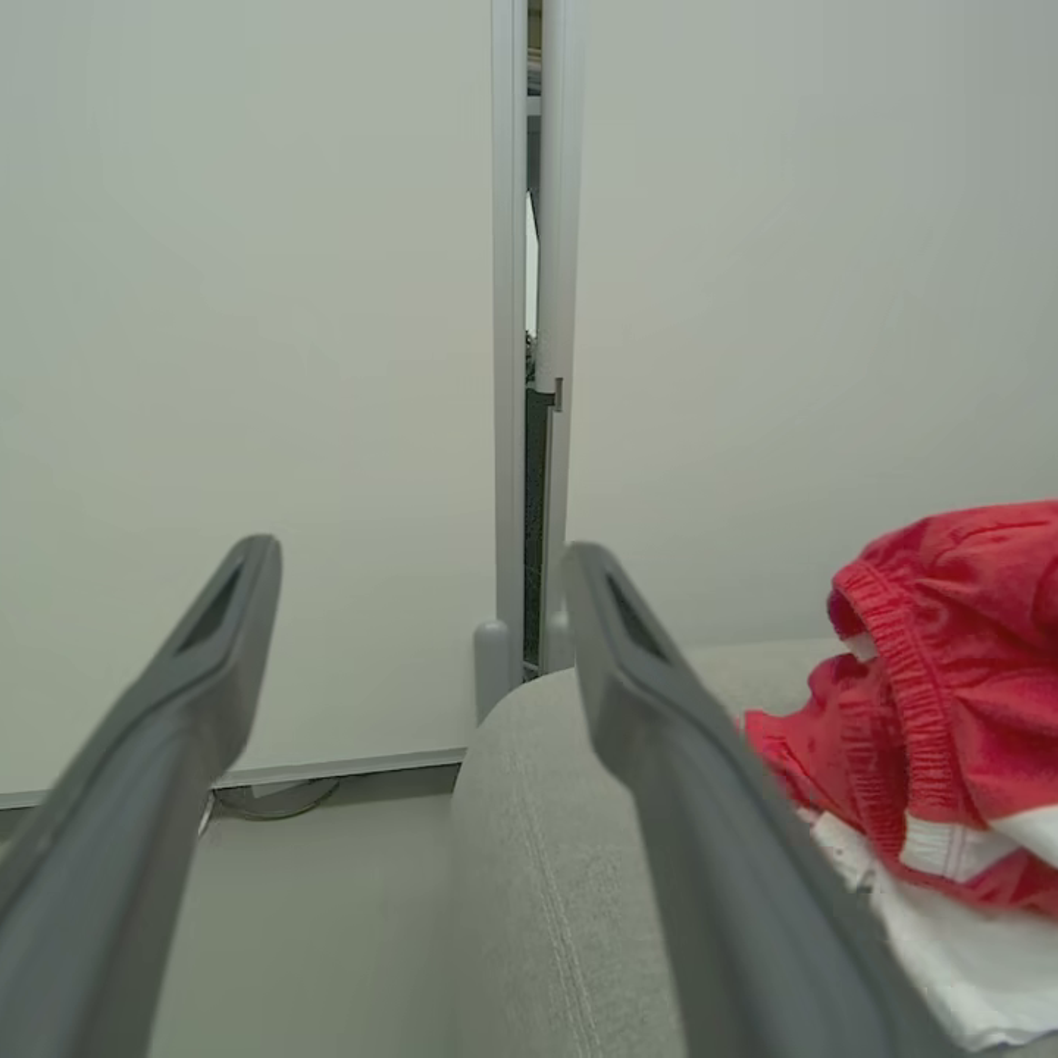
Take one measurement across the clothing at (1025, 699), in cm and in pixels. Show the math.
Real span ~ 14.2 cm
Opposite edges: (1025, 504), (1025, 908)
Span in the image = 908 - 504 = 404 px
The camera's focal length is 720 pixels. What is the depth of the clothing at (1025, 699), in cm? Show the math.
Distance = focal length * real span / span in the image = 720 * 14.2 / 404 = 25.3 cm
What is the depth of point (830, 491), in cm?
77.4
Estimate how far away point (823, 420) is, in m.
0.744
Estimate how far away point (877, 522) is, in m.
0.789
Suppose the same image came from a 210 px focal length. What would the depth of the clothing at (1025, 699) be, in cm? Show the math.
Distance = focal length * real span / span in the image = 210 * 14.2 / 404 = 7.4 cm
